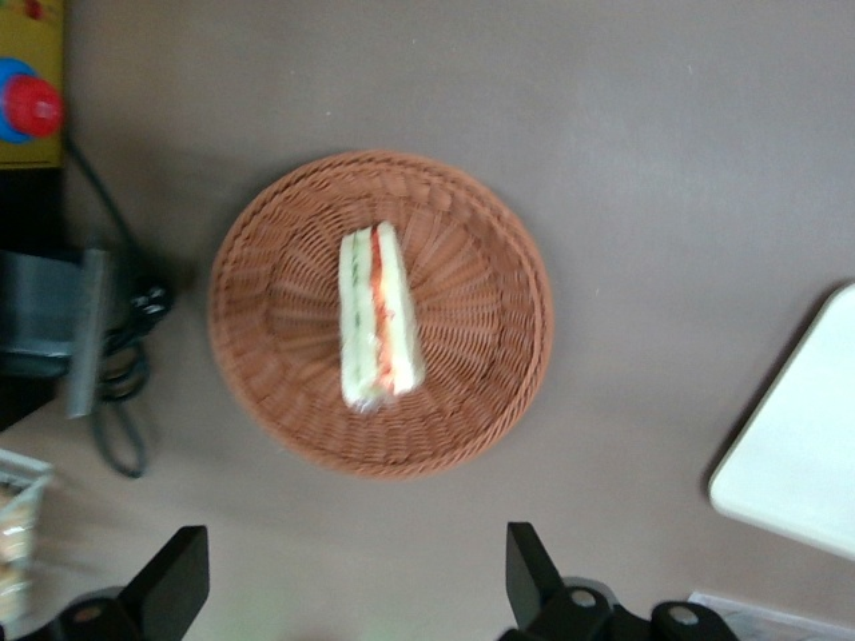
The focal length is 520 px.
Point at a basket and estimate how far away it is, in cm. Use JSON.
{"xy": [508, 286], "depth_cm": 45.7}
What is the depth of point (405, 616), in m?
0.615
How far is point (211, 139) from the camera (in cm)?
44.5
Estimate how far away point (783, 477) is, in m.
0.538
